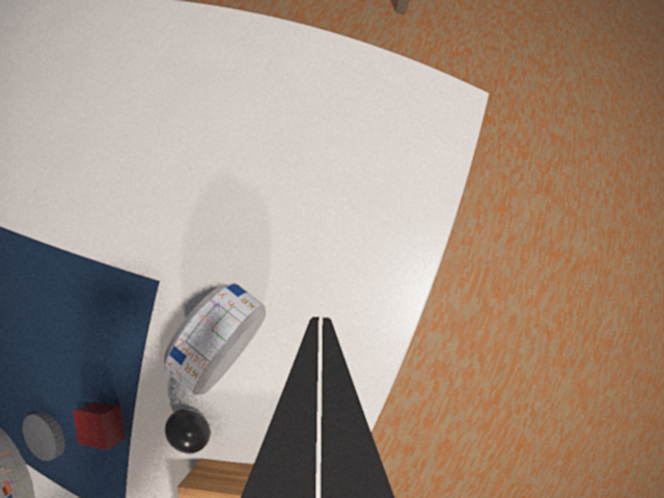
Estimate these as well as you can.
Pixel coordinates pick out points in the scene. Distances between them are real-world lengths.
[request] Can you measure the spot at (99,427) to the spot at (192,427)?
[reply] roughly 9.4 cm
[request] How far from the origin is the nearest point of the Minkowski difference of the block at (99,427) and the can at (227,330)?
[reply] roughly 9.2 cm
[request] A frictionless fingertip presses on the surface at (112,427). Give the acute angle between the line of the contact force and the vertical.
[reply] roughly 90 deg
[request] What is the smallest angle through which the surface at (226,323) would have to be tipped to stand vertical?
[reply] roughly 59 deg
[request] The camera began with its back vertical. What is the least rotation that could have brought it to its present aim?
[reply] roughly 81 deg
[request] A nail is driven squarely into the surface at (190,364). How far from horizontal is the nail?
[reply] roughly 70 deg
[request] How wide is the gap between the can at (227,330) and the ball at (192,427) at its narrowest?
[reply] roughly 2.9 cm
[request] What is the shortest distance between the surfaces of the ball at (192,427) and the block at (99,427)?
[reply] roughly 5.8 cm
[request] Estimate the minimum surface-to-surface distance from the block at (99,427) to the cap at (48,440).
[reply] roughly 5.0 cm
